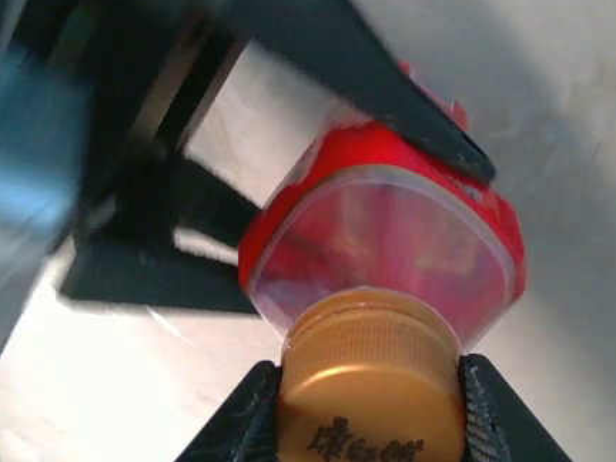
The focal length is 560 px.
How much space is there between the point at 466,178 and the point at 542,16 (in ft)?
0.74

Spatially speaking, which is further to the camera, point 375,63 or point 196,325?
point 196,325

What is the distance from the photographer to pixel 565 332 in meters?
0.27

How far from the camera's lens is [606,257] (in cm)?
27.3

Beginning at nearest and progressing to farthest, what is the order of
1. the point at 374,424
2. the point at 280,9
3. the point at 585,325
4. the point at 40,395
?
the point at 374,424 < the point at 280,9 < the point at 585,325 < the point at 40,395

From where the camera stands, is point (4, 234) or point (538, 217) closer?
point (4, 234)

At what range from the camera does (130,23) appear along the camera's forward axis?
0.11 meters

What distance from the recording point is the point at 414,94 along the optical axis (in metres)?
0.12

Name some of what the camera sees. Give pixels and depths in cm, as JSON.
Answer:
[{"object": "orange cap", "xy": [370, 418], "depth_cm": 7.6}]

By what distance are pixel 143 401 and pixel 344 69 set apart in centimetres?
22.7

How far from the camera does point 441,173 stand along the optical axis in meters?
0.12

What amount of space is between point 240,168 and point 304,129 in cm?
4.1

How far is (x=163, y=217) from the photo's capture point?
6.01 inches

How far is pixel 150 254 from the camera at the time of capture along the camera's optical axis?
0.460 ft

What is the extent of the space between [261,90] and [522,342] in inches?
7.53

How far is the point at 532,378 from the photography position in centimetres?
26.7

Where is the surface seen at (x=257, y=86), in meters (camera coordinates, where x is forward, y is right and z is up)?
(0.310, -0.028, 0.080)

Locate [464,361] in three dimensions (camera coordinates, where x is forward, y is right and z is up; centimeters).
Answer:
(9.0, 2.5, -2.1)
